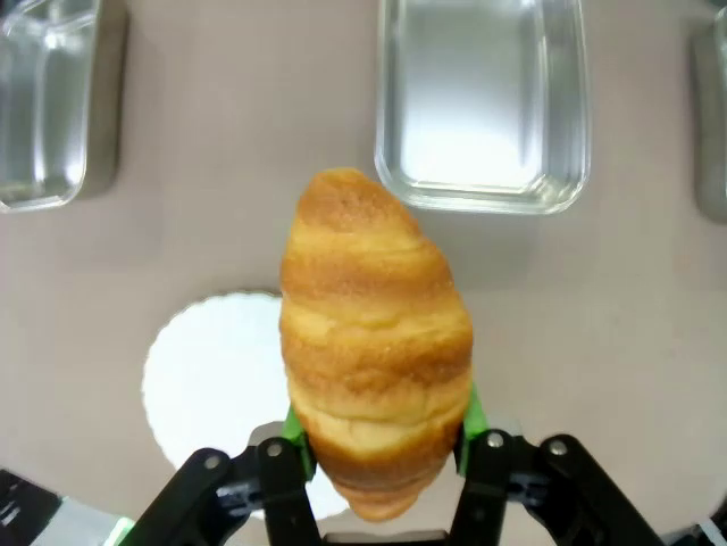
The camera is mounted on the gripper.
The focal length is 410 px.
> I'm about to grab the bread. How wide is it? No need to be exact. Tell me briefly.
It measures about 5 centimetres.
